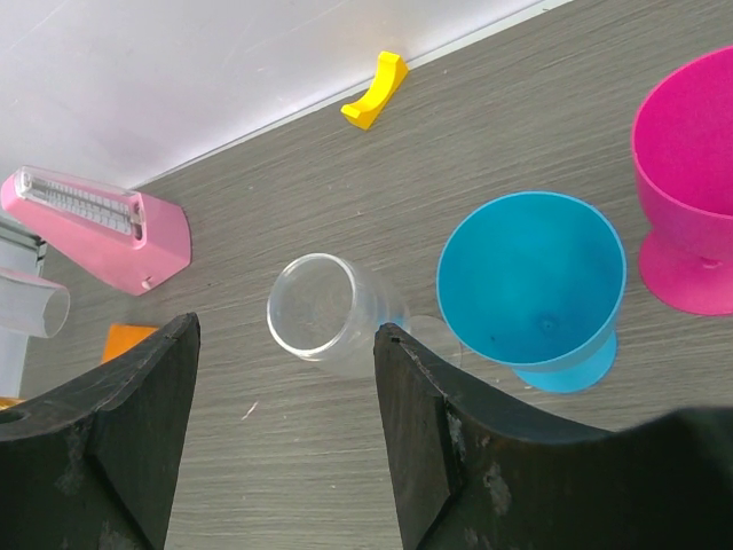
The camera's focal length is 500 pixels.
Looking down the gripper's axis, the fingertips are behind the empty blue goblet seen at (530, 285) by 11.0 cm.
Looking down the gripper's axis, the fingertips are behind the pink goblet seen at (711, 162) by 13.2 cm.
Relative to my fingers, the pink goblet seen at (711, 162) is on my right.
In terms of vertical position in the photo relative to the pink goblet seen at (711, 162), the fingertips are further down.
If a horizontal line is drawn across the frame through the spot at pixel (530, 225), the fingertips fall below it.
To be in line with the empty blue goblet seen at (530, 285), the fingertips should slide 15.1 cm to the right.
